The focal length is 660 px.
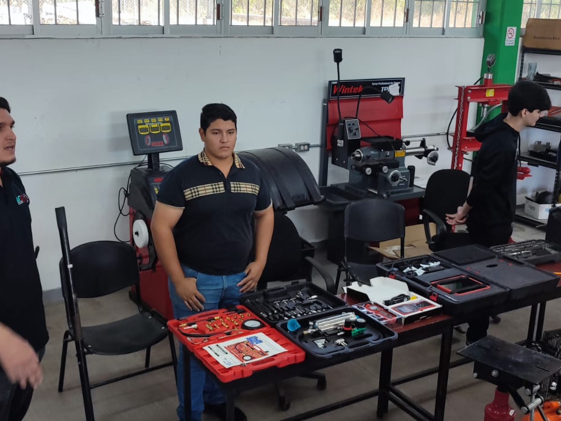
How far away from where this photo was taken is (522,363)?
222cm

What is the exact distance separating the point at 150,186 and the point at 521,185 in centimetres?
413

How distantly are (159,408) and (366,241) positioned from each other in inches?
57.5

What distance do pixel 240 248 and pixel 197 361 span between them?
0.61m

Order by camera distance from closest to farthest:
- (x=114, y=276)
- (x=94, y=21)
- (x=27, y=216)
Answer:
(x=27, y=216) → (x=114, y=276) → (x=94, y=21)

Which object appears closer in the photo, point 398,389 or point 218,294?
point 218,294

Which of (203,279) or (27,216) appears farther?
(203,279)

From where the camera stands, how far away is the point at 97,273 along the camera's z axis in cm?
299

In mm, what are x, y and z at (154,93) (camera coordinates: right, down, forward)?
(-805, -745, 4176)

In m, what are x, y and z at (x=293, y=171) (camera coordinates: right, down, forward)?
(0.08, -0.24, 4.07)

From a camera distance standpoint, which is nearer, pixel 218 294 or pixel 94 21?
pixel 218 294

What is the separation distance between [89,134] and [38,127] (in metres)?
0.31

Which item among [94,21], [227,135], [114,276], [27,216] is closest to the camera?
[27,216]

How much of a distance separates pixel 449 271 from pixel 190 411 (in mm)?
1219

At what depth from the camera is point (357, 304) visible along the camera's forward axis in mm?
2504

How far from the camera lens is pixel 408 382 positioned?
323cm

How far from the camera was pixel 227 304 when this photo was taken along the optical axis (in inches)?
107

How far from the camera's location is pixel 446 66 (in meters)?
5.48

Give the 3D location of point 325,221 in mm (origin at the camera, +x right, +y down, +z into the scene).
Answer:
(351, 85, 5164)

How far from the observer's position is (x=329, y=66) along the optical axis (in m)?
4.83

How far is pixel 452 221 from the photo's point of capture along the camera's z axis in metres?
3.56

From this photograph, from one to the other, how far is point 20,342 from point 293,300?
3.64ft

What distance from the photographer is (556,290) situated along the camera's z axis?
282 cm
